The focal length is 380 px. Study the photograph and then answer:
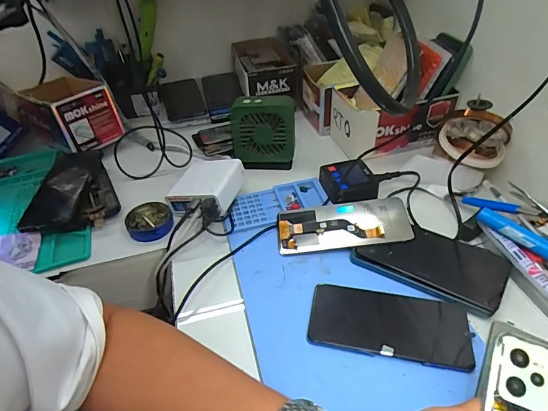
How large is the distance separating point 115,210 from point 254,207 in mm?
197

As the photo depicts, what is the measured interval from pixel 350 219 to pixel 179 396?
29.0cm

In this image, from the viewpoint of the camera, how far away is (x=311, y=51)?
0.69 metres

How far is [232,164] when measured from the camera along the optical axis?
0.53 metres

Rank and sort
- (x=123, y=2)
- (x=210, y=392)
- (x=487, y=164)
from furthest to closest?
(x=487, y=164), (x=123, y=2), (x=210, y=392)

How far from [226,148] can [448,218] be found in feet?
1.17

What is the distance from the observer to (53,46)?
0.72 meters

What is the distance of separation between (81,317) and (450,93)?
583mm

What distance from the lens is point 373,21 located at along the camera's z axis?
0.77 m

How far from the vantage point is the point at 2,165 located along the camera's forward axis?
26.25 inches

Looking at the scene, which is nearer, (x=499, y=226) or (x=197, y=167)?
(x=499, y=226)

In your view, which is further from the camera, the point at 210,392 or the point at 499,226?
the point at 499,226

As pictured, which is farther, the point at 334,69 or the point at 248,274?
the point at 334,69

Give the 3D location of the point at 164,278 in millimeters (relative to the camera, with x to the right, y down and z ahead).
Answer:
(-139, 92, 482)

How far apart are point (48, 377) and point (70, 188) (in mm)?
744

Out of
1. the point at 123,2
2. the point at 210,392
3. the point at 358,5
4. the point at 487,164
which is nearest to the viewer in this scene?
the point at 210,392

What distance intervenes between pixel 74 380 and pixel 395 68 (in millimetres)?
544

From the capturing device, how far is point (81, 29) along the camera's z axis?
71.2 centimetres

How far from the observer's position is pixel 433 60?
54.3cm

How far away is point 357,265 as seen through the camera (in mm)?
447

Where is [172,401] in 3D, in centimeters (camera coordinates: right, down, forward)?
(-7.8, 15.0, 28.8)

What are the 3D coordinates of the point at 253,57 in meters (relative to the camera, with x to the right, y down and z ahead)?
(-0.041, -0.300, 0.768)

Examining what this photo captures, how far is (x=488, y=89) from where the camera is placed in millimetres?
602
